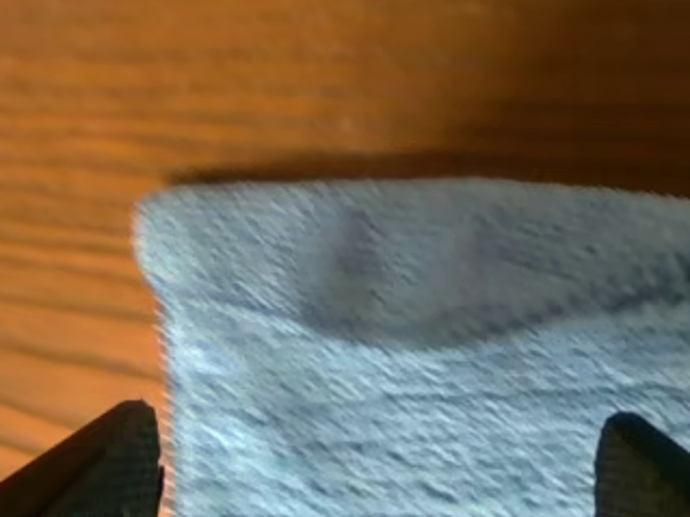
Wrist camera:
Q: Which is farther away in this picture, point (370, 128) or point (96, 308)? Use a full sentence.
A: When point (370, 128) and point (96, 308) are compared by camera distance, the farther is point (96, 308).
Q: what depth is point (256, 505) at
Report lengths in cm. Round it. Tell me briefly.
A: Looking through the camera, point (256, 505) is about 15 cm away.
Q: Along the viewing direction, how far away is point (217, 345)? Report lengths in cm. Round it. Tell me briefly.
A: Point (217, 345) appears at a camera distance of 15 cm.
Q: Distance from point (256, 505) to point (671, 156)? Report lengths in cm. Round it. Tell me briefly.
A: The distance separating point (671, 156) and point (256, 505) is roughly 11 cm.
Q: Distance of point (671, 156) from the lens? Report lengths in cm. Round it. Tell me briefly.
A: Looking through the camera, point (671, 156) is about 12 cm away.
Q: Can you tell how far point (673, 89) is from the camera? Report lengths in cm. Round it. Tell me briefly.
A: In camera coordinates, point (673, 89) has a depth of 12 cm.
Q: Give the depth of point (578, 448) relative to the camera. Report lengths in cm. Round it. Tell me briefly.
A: By my estimate, point (578, 448) is 13 cm from the camera.
